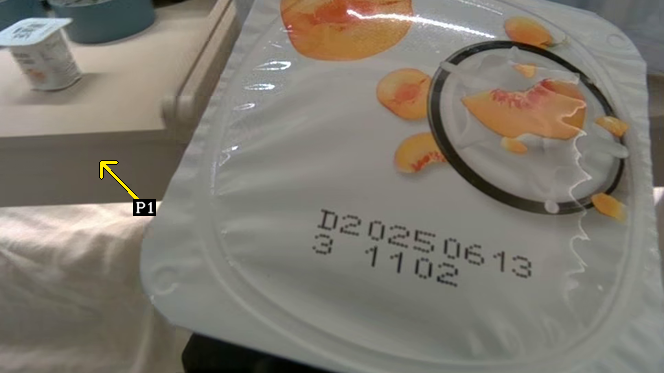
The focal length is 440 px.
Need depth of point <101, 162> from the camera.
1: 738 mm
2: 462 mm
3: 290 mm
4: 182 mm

2

